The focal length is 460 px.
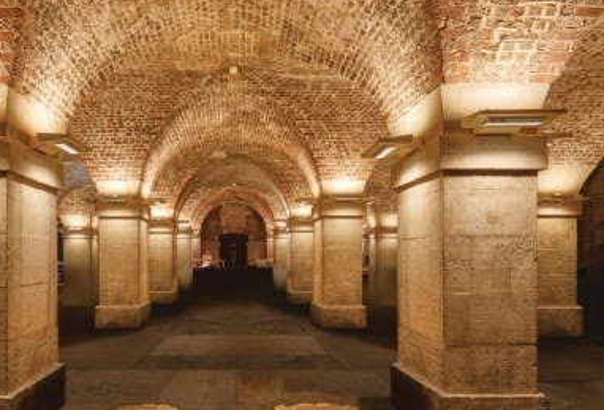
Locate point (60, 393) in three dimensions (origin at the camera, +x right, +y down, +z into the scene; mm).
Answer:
(-2866, 2234, 4925)

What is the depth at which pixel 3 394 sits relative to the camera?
12.6 ft

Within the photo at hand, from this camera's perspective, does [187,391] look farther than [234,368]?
No

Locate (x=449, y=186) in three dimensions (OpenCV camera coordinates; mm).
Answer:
(1375, -151, 4845)

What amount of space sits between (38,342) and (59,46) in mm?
3270

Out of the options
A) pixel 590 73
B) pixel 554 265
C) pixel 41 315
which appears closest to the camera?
pixel 41 315

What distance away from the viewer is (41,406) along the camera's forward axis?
4410 millimetres

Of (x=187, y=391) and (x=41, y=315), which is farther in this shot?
(x=187, y=391)

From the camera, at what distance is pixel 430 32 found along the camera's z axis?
4895 millimetres

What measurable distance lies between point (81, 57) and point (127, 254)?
6.55 metres

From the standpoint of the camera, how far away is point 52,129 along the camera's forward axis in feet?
17.4

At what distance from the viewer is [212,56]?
828 cm

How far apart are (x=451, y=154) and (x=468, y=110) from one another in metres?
0.47

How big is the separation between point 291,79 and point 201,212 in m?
21.4

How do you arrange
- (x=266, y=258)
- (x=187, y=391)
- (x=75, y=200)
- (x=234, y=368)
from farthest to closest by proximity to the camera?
(x=266, y=258) > (x=75, y=200) > (x=234, y=368) > (x=187, y=391)

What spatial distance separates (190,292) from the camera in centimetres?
2036

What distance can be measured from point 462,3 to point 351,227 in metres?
7.39

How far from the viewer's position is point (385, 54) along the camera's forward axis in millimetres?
5797

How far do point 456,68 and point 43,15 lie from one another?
406cm

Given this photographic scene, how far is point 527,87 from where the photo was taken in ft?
16.7

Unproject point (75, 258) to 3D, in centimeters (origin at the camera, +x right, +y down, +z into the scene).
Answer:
(-922, 215, 1748)

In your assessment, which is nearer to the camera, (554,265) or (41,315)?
(41,315)

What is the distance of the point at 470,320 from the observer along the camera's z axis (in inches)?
185
